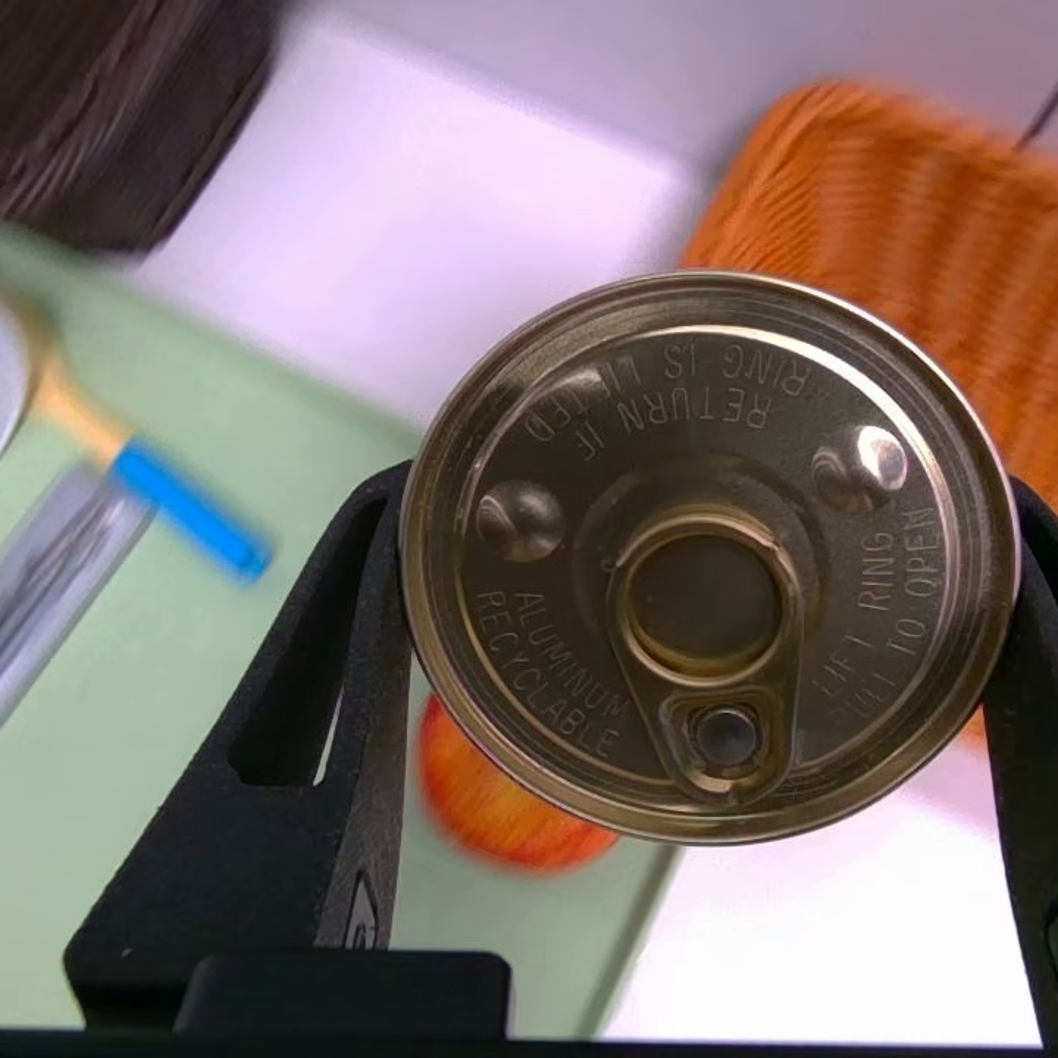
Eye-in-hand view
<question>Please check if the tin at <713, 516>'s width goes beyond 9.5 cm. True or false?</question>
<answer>False</answer>
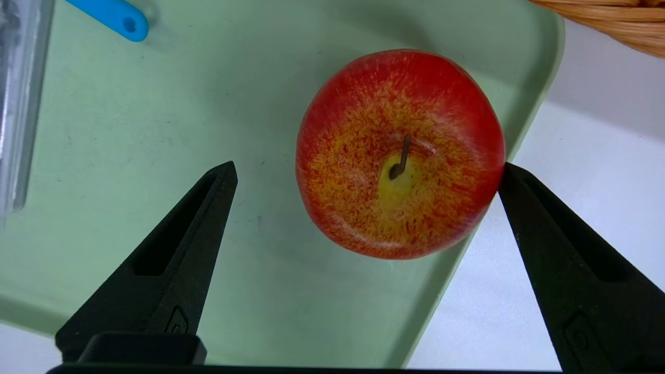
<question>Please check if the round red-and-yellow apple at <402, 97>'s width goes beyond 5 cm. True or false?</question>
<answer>True</answer>
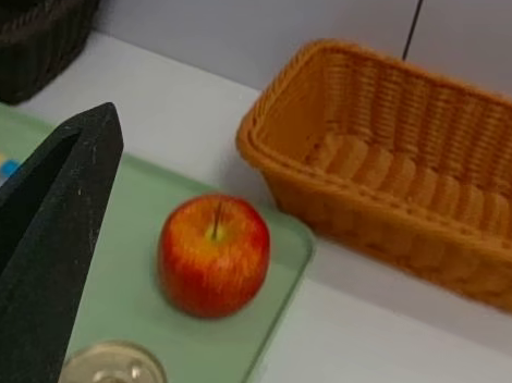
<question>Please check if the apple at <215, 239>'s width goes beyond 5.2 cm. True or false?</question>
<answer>True</answer>
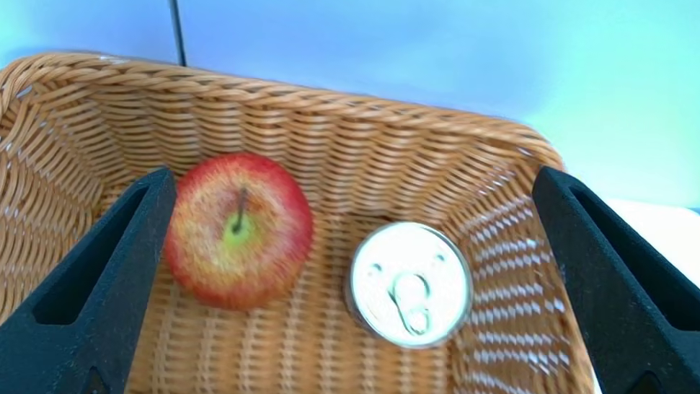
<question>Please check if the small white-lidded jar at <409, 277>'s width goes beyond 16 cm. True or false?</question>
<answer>False</answer>
